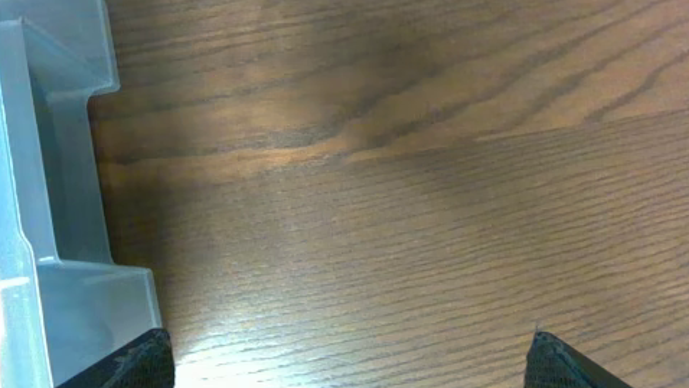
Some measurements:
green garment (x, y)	can't see any green garment
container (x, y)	column 9, row 156
